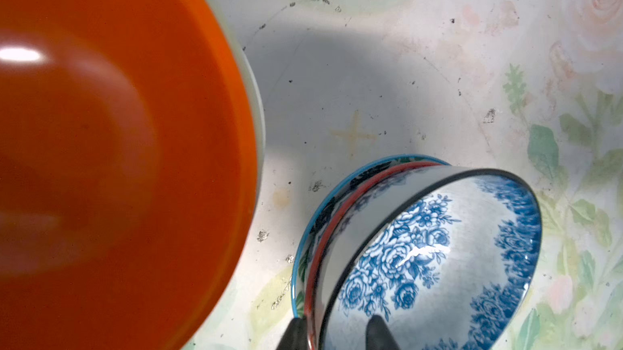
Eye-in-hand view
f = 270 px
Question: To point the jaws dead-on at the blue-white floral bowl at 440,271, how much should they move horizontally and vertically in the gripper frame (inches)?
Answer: Right by 2.6 in; down by 1.8 in

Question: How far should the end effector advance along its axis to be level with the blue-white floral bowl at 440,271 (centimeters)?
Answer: 6.3 cm

